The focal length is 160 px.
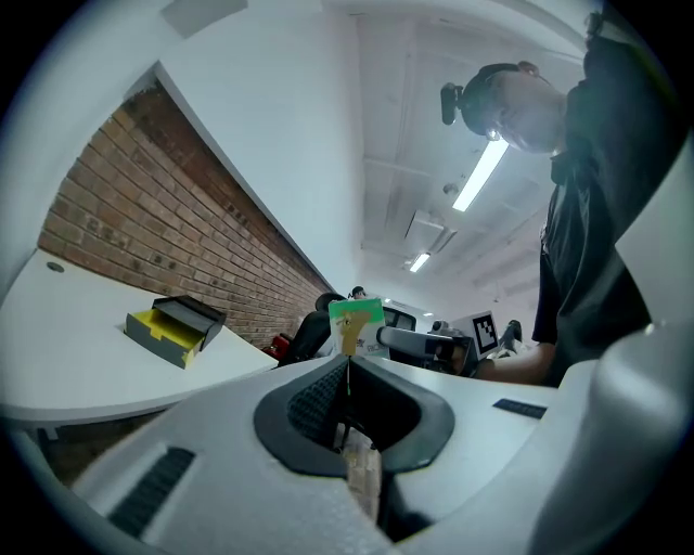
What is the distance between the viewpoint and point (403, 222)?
3.253 metres

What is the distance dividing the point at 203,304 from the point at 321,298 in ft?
2.130

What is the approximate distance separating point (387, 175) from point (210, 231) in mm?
2511

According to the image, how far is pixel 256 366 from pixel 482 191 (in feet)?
10.368

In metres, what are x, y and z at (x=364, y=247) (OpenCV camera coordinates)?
(0.499, -0.745, 4.651)

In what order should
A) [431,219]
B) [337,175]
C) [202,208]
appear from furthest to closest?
[431,219], [337,175], [202,208]

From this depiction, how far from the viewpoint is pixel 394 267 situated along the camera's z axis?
5138 millimetres

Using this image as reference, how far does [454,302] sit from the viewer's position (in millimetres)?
4519

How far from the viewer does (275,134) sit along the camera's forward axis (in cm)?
69.7

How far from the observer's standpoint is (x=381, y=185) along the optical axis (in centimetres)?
258.0

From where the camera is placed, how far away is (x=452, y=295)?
4.584m

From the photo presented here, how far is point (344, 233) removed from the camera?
8.415 feet

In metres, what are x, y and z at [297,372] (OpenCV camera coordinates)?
(-0.028, 0.055, 0.080)

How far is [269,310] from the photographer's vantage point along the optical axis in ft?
4.818

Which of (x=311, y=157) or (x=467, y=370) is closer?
(x=467, y=370)

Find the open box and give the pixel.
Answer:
[175,326]

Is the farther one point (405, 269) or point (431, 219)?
point (405, 269)

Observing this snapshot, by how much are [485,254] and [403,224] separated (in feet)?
6.806
